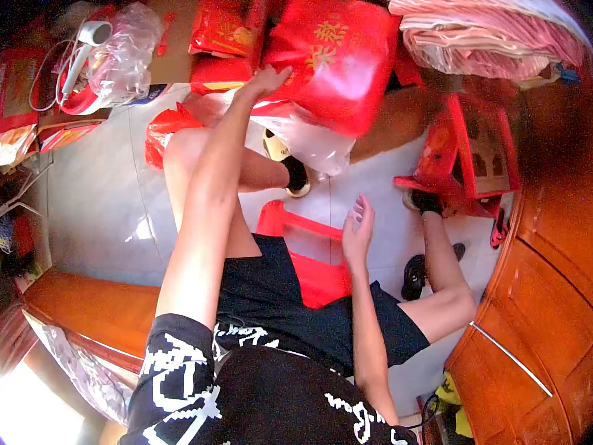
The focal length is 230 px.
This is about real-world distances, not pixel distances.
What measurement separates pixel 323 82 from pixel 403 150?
0.51m

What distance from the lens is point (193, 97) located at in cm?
67.9

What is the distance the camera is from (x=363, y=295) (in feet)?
1.53

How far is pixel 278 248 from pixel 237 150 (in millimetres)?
278

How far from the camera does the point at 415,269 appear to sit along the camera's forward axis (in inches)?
36.52

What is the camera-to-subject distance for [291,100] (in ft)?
1.50

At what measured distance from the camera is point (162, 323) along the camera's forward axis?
16.1 centimetres

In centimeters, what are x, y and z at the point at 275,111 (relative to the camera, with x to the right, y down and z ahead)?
(-5.1, -27.7, 52.3)

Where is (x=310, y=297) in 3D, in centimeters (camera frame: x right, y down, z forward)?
(3.7, 19.8, 58.0)

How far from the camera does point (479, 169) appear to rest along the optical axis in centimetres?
52.9

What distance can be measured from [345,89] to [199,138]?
12.79 inches

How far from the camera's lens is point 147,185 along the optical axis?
0.85m

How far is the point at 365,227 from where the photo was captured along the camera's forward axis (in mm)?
512

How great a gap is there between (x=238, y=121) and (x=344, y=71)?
11.41 inches

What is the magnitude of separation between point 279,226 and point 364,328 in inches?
16.26

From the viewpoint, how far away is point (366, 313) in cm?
44.4

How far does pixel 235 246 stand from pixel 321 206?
1.641ft

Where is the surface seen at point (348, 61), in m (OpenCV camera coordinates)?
(0.116, -0.362, 0.409)
